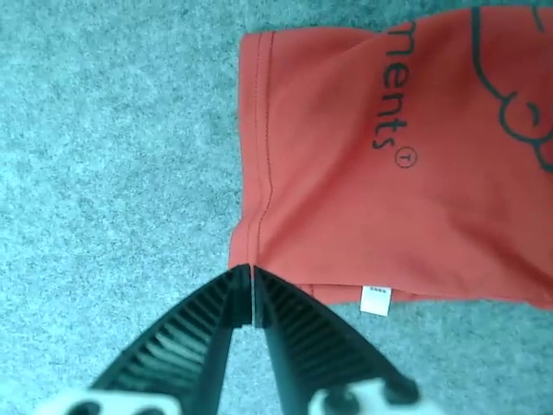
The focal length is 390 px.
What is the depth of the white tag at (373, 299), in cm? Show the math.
Actual size ≈ 1.7 cm
Edges: (360, 297), (390, 302)
Apparent size = √((390 - 360)² + (302 - 297)²) = 30 px
Distance = focal length × actual size / apparent size = 390 × 1.7 / 30 = 22.1 cm
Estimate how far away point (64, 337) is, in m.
0.280
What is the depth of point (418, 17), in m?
0.196
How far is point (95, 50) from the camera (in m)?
0.229
